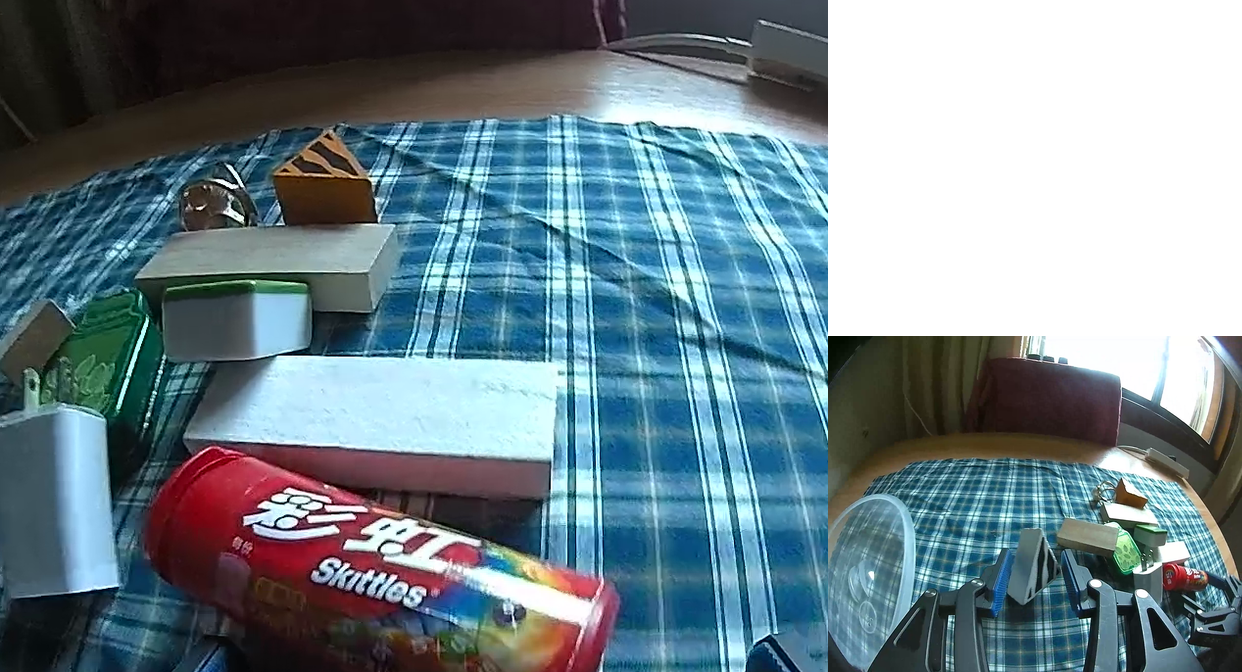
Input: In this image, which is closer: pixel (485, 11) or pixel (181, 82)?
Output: pixel (485, 11)
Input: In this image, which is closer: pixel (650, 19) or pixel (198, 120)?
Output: pixel (198, 120)
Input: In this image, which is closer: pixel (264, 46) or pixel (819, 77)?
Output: pixel (819, 77)
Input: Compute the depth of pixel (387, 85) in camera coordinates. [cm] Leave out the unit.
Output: 33.6
